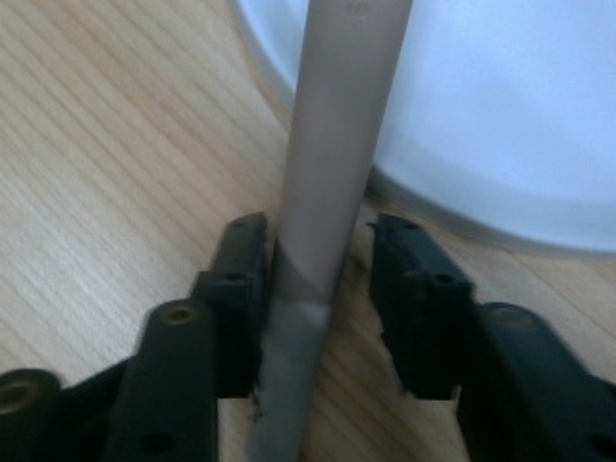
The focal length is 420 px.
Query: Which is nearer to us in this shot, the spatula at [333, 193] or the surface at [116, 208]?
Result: The spatula at [333, 193]
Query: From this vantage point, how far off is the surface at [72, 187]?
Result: 112 millimetres
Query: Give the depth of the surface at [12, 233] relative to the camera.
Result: 108 millimetres
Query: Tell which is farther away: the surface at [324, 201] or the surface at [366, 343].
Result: The surface at [366, 343]
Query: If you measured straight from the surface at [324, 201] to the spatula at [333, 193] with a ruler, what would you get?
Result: 2 millimetres
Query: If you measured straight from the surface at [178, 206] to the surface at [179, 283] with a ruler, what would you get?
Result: 21 millimetres
